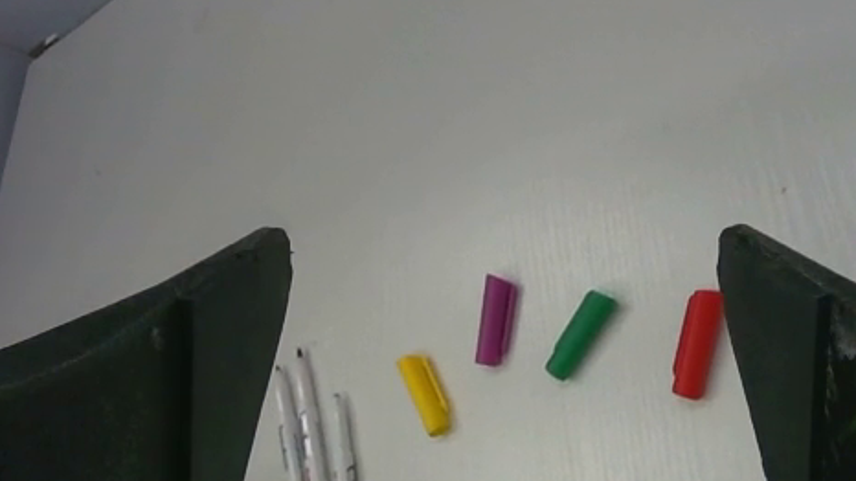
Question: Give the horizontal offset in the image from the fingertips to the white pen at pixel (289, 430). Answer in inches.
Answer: left: 5

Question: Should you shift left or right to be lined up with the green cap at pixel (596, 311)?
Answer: right

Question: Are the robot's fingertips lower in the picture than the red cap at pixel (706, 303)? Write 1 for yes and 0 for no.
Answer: 0

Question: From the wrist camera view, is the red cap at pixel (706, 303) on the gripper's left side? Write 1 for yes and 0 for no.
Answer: 0

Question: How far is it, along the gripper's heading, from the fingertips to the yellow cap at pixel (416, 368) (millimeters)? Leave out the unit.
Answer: 62

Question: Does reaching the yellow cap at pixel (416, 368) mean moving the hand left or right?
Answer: left

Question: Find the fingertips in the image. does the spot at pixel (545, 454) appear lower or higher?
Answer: lower

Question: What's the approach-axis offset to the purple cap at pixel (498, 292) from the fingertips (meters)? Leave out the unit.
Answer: 0.08

